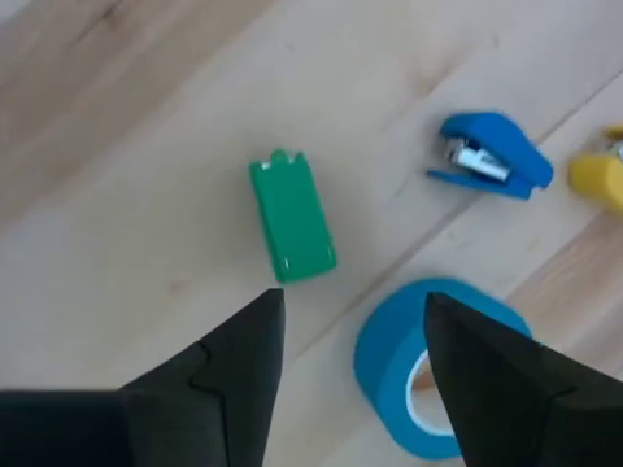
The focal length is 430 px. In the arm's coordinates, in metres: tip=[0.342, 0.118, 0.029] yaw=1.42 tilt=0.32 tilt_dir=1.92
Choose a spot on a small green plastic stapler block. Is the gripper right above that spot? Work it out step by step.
Small green plastic stapler block: pixel (299, 240)
Going straight down, the gripper lands at: (312, 265)
Gap right in the image ≈ -0.010 m
Gap up in the image ≈ 0.015 m
Image right, in the arm's axes = (cos(yaw), sin(yaw)) = (cos(1.42), sin(1.42)) = (0.150, 0.989)
Image up, in the arm's axes = (-sin(yaw), cos(yaw)) = (-0.989, 0.150)
Move = gap right × image right + gap up × image up = -0.010 × (0.150, 0.989) + 0.015 × (-0.989, 0.150) = (-0.016, -0.008) m
New position = tip + move = (0.342, 0.118) + (-0.016, -0.008) = (0.326, 0.110) m
Distance to move = √((-0.016)² + (-0.008)²) = 0.018 m
Lined up (within 0.02 m)? 0.018 < 0.02, so yes
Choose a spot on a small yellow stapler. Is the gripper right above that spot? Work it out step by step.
Small yellow stapler: pixel (619, 177)
Going straight down, the gripper lands at: (312, 265)
Gap right in the image ≈ 0.113 m
Gap up in the image ≈ 0.030 m
Image right, in the arm's axes = (cos(yaw), sin(yaw)) = (cos(1.42), sin(1.42)) = (0.150, 0.989)
Image up, in the arm's axes = (-sin(yaw), cos(yaw)) = (-0.989, 0.150)
Move = gap right × image right + gap up × image up = 0.113 × (0.150, 0.989) + 0.030 × (-0.989, 0.150) = (-0.013, 0.116) m
New position = tip + move = (0.342, 0.118) + (-0.013, 0.116) = (0.329, 0.234) m
Distance to move = √((-0.013)² + 0.116²) = 0.117 m
Lined up (within 0.02 m)? 0.117 ≥ 0.02, so no
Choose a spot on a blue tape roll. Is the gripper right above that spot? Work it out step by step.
Blue tape roll: pixel (391, 348)
Going straight down, the gripper lands at: (312, 265)
Gap right in the image ≈ 0.021 m
Gap up in the image ≈ -0.024 m
Image right, in the arm's axes = (cos(yaw), sin(yaw)) = (cos(1.42), sin(1.42)) = (0.150, 0.989)
Image up, in the arm's axes = (-sin(yaw), cos(yaw)) = (-0.989, 0.150)
Move = gap right × image right + gap up × image up = 0.021 × (0.150, 0.989) + (-0.024) × (-0.989, 0.150) = (0.027, 0.017) m
New position = tip + move = (0.342, 0.118) + (0.027, 0.017) = (0.369, 0.135) m
Distance to move = √(0.027² + 0.017²) = 0.032 m
Lined up (within 0.02 m)? 0.032 ≥ 0.02, so no
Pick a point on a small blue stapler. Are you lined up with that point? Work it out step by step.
Small blue stapler: pixel (504, 166)
Going straight down, the gripper lands at: (312, 265)
Gap right in the image ≈ 0.063 m
Gap up in the image ≈ 0.035 m
Image right, in the arm's axes = (cos(yaw), sin(yaw)) = (cos(1.42), sin(1.42)) = (0.150, 0.989)
Image up, in the arm's axes = (-sin(yaw), cos(yaw)) = (-0.989, 0.150)
Move = gap right × image right + gap up × image up = 0.063 × (0.150, 0.989) + 0.035 × (-0.989, 0.150) = (-0.025, 0.068) m
New position = tip + move = (0.342, 0.118) + (-0.025, 0.068) = (0.317, 0.186) m
Distance to move = √((-0.025)² + 0.068²) = 0.072 m
Lined up (within 0.02 m)? 0.072 ≥ 0.02, so no
